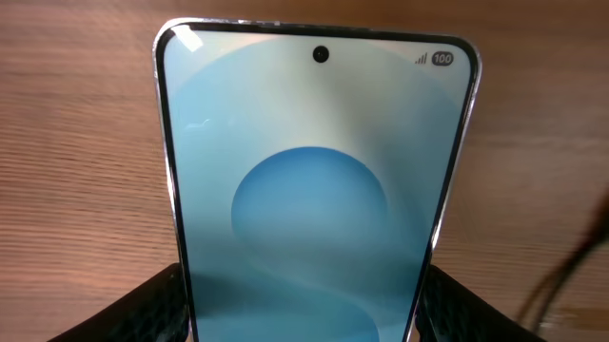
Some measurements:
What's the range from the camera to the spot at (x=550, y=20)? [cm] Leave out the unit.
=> 13.0
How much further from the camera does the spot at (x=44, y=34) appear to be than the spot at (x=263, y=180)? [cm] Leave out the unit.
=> 4.6
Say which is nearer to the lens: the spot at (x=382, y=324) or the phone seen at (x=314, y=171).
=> phone seen at (x=314, y=171)
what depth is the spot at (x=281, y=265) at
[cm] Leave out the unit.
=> 8.3
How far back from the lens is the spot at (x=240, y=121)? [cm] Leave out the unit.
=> 6.9
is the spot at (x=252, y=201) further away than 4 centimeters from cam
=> Yes.
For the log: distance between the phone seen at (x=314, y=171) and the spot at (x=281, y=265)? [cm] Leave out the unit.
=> 2.9
